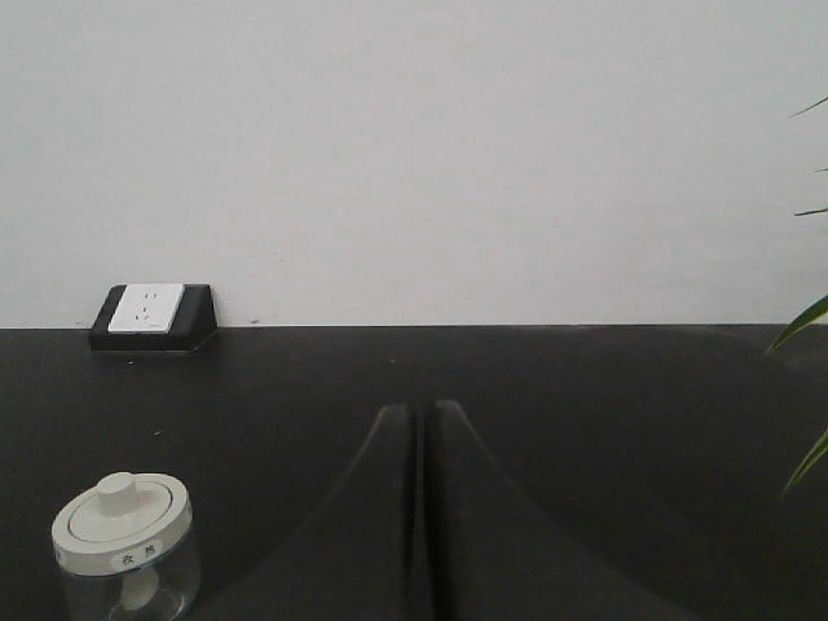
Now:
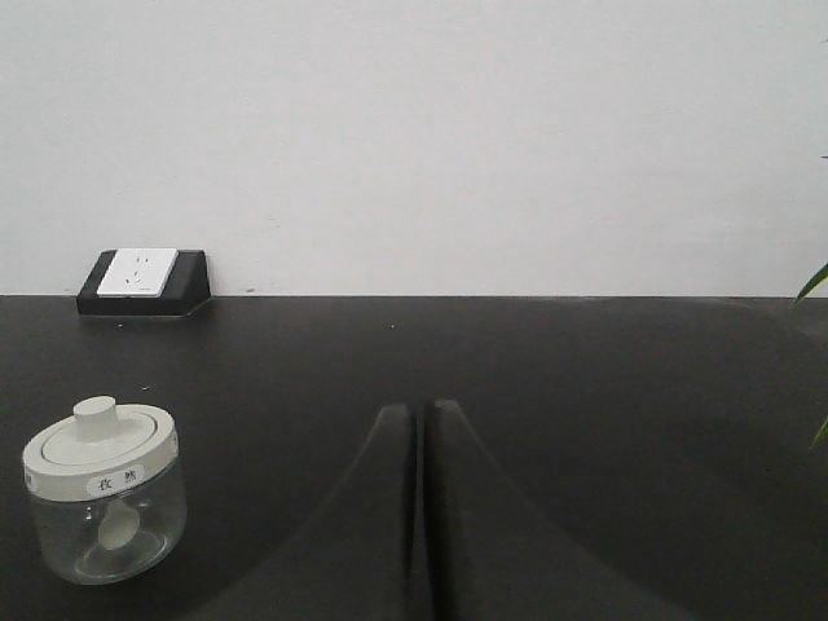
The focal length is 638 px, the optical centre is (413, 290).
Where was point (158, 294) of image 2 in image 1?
[166, 330]
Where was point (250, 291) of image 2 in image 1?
[254, 322]
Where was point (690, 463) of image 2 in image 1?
[670, 512]
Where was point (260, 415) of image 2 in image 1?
[267, 462]
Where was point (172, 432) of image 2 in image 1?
[187, 503]
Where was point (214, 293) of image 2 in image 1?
[219, 324]
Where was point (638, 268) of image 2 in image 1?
[629, 297]
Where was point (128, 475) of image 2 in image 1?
[148, 549]
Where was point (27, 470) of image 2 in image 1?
[57, 546]
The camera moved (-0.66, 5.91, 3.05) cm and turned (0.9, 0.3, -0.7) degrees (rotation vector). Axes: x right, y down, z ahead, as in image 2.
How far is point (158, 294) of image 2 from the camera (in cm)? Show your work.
Same point in image 1: (166, 330)
Lens distortion: small
Corrected for the turn = (166, 330) rotated by (-0.9, -0.3, 0.7) degrees = (161, 337)
Shift in y = 337 - 294 = 43 px
Pixels from centre = 337 - 290 = 47 px
Depth = (focal length * move down - pixels from centre * move ahead) / shift = (638 * 5.91 - 47 * 3.05) / 43 = (3770.58 - 143.35) / 43 = 3627.23 / 43 = 84.4 cm
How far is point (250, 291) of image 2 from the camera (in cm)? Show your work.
Same point in image 1: (254, 322)
Lens distortion: small
Corrected for the turn = (254, 322) rotated by (-0.9, -0.3, 0.7) degrees = (250, 330)
Shift in y = 330 - 291 = 39 px
Pixels from centre = 330 - 290 = 40 px
Depth = (focal length * move down - pixels from centre * move ahead) / shift = (638 * 5.91 - 40 * 3.05) / 39 = (3770.58 - 122) / 39 = 3648.58 / 39 = 93.6 cm
